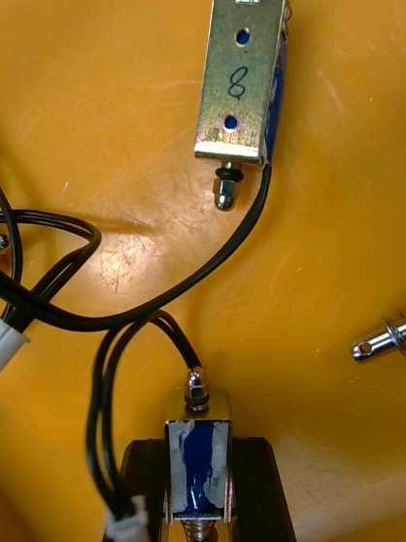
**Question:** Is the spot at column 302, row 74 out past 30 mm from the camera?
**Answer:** Yes.

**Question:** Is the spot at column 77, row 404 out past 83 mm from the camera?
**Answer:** Yes.

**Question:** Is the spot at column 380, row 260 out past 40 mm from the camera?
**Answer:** Yes.

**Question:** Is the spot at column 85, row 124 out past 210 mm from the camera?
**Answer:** No.

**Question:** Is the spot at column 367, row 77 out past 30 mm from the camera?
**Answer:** Yes.

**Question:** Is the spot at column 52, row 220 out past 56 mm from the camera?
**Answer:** Yes.

